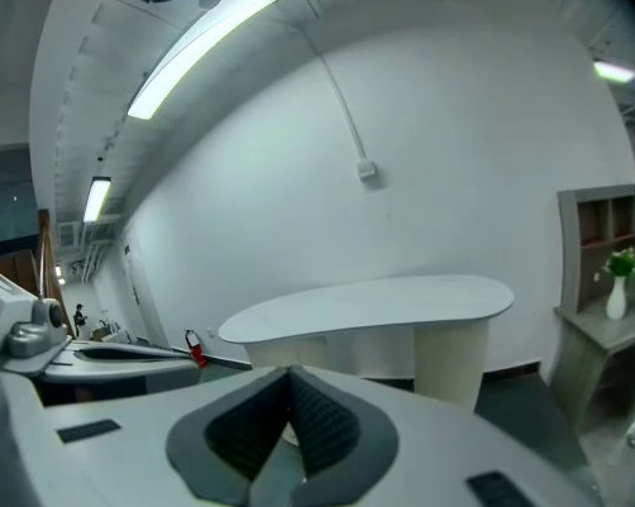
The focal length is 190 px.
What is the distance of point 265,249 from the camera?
4.031ft

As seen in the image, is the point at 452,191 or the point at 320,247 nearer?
the point at 452,191

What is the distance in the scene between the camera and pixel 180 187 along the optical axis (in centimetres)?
145.6

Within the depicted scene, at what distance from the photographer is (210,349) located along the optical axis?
1658 mm

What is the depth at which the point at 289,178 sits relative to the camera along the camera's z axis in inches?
43.38

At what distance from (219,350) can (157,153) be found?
2.244 metres

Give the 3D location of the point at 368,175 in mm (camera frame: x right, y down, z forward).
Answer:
(261, -393, 931)

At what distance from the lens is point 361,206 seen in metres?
0.990

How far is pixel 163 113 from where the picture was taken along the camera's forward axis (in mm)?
1170

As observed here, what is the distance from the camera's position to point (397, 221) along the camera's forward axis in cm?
93.9

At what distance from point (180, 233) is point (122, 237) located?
190.3 centimetres

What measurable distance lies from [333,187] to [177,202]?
4.815 feet

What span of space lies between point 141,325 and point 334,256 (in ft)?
11.982

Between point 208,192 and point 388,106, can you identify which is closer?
point 388,106

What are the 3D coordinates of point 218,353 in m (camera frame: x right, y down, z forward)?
(-0.996, 1.019, 1.619)

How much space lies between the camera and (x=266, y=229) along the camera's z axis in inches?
47.30

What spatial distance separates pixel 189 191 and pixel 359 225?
1451 mm

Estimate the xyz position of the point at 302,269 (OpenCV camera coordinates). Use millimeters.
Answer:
(-88, 100, 1155)

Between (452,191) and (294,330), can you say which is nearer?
(294,330)

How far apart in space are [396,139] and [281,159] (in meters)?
0.651

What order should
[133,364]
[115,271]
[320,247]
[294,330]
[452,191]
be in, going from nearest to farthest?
[133,364]
[294,330]
[452,191]
[320,247]
[115,271]

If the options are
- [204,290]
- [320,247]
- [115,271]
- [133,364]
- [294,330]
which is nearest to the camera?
[133,364]

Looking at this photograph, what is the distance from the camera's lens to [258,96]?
1079mm
